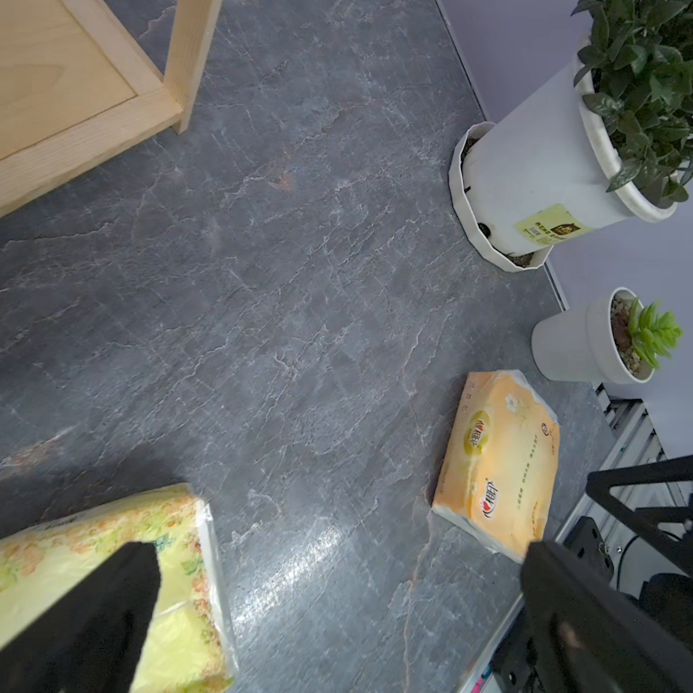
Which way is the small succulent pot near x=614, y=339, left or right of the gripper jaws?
Right.
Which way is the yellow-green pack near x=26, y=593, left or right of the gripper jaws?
Left.
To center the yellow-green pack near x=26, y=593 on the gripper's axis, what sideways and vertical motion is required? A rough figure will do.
13 cm to the left, then 7 cm down.
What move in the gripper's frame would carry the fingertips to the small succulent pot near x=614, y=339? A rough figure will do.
27 cm to the right, then 8 cm down, then 27 cm forward.
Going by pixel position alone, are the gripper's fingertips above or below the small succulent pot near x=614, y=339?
Below.
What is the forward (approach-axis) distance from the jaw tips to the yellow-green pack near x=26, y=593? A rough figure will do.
~4 cm.
